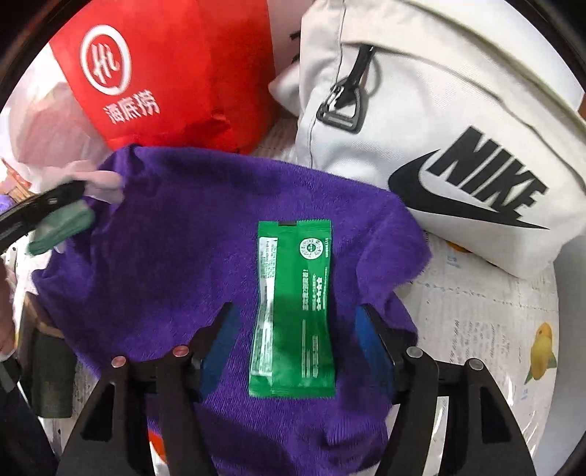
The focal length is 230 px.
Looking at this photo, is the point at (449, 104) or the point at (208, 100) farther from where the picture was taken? The point at (208, 100)
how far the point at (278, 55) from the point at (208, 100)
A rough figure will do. 121 mm
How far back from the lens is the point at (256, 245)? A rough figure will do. 167 mm
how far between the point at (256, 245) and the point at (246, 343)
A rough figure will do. 71 mm
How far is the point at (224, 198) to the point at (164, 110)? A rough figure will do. 103 mm
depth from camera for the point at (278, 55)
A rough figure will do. 182 mm
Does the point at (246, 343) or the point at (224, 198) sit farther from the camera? The point at (224, 198)
